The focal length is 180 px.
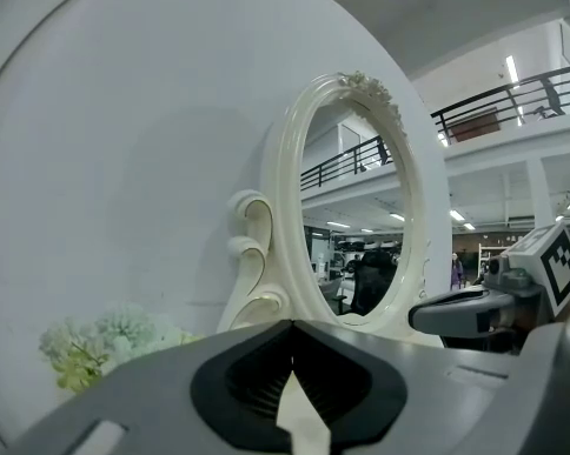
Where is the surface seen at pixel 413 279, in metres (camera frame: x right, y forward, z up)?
(0.392, 0.453, -0.156)

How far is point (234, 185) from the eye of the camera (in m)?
0.277

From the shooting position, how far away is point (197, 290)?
9.35 inches

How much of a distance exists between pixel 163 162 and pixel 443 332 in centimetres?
40.0

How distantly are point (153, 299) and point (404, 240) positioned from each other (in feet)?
2.160

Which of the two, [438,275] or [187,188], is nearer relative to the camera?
[187,188]

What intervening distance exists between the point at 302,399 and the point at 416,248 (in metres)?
0.527

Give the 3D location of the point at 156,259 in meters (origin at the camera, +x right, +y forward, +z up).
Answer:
(-0.181, 0.218, -0.043)

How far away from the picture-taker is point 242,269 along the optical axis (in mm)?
228

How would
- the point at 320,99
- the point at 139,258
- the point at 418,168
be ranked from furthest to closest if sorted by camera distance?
the point at 418,168 > the point at 320,99 > the point at 139,258

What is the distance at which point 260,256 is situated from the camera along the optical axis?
23.0 centimetres

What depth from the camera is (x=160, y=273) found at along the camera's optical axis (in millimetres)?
218

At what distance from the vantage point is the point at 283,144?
260 millimetres

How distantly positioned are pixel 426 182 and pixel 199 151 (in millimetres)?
813

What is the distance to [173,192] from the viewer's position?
0.774 feet

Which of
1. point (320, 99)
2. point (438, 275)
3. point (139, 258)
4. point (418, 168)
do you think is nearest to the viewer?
point (139, 258)

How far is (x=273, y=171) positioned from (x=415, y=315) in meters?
0.251

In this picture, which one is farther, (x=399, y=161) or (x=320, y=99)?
(x=399, y=161)

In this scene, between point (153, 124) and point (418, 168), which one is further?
point (418, 168)

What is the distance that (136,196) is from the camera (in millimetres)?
211

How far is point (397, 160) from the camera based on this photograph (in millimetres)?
518

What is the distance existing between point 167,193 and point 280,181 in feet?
0.544

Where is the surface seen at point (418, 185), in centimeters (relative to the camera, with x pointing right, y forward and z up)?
(44.0, 49.6, 14.6)
